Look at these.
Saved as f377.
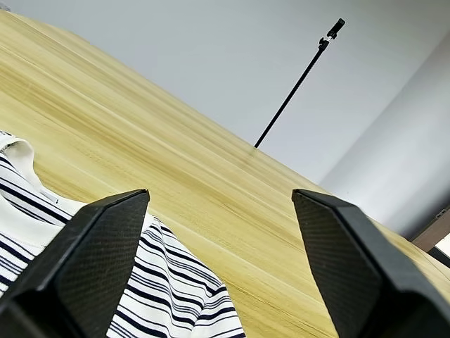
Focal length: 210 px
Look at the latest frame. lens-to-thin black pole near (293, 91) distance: 99.3 cm
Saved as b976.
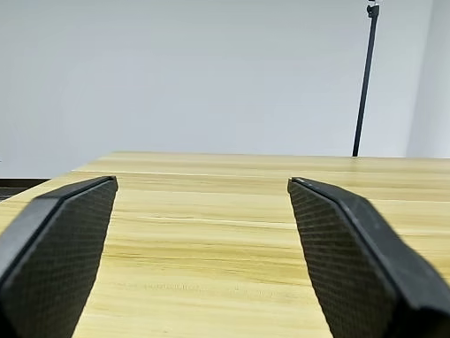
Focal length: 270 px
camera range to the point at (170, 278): 29.7 cm
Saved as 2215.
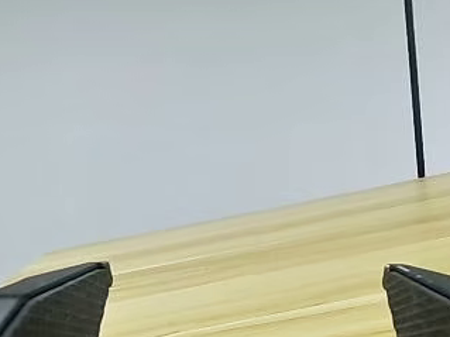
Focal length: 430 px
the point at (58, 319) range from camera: 7.6 cm
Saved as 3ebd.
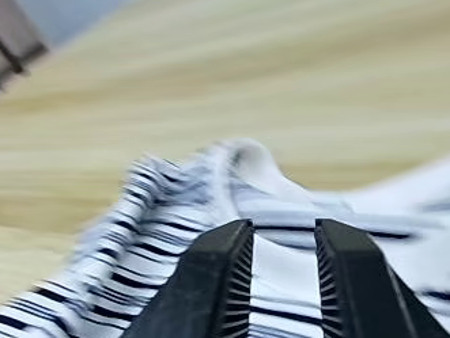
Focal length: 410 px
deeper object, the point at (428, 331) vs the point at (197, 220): the point at (197, 220)
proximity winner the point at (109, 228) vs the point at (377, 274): the point at (377, 274)
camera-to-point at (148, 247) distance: 21.9 cm
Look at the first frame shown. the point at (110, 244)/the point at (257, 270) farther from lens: the point at (257, 270)
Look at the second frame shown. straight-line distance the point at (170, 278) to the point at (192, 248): 6.1 cm
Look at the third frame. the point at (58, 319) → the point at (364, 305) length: 37.5 cm
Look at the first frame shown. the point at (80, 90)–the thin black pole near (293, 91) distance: 86.6 cm
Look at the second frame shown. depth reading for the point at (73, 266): 6.9 cm
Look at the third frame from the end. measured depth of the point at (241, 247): 36.0 cm
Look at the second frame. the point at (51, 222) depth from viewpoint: 6.0 cm
